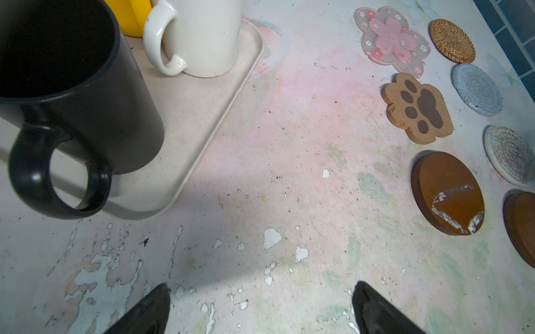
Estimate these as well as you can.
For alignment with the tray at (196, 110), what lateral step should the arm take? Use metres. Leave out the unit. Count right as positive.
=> -0.072
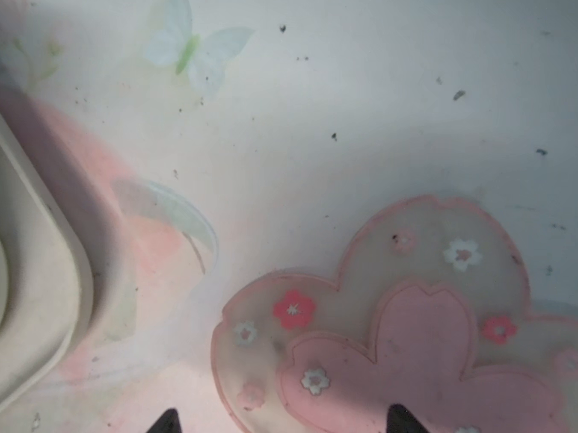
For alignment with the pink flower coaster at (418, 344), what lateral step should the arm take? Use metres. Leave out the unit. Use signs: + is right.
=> 0.054
